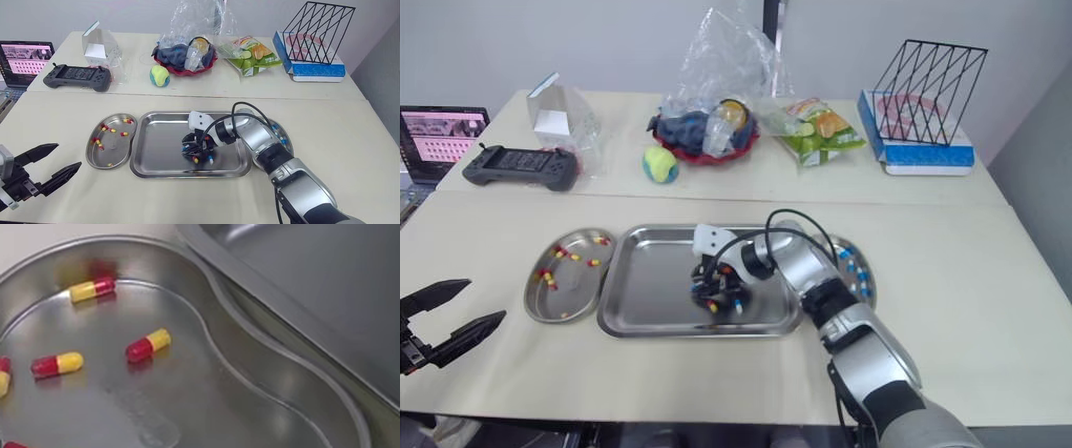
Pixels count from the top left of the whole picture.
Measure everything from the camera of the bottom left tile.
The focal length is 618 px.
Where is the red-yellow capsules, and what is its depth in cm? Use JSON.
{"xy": [57, 367], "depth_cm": 25.1}
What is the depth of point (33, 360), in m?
0.251
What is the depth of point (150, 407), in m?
0.239
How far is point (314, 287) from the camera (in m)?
0.283
